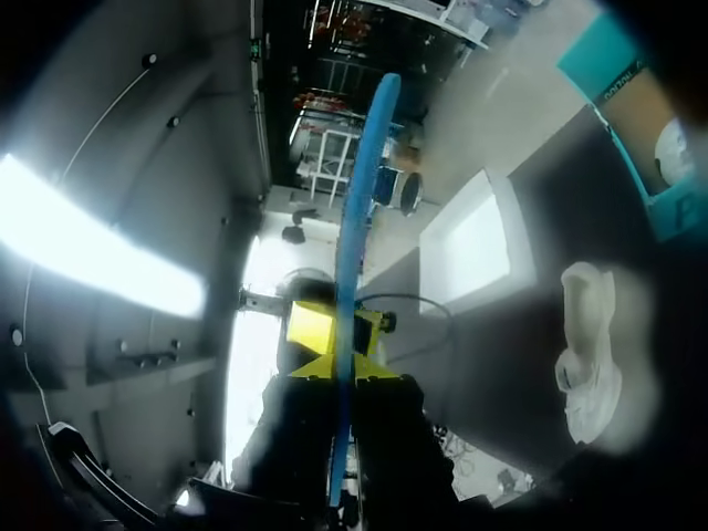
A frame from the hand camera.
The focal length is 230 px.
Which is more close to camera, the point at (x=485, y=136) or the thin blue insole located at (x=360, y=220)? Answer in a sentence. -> Of the point at (x=485, y=136) and the thin blue insole located at (x=360, y=220), the one in front from the camera's view is the thin blue insole located at (x=360, y=220).
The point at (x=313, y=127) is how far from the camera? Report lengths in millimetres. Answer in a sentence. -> From the viewpoint of this photo, the point at (x=313, y=127) is 2966 millimetres away.
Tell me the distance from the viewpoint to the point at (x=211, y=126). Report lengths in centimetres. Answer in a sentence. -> Looking through the camera, the point at (x=211, y=126) is about 244.4 centimetres away.
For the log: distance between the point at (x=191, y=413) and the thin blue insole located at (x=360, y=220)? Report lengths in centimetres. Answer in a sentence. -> The Euclidean distance from the point at (x=191, y=413) to the thin blue insole located at (x=360, y=220) measures 577.1 centimetres.
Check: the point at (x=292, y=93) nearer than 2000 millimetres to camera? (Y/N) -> N.
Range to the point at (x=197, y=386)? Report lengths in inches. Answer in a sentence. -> The estimated depth of the point at (x=197, y=386) from the camera is 149.8 inches.
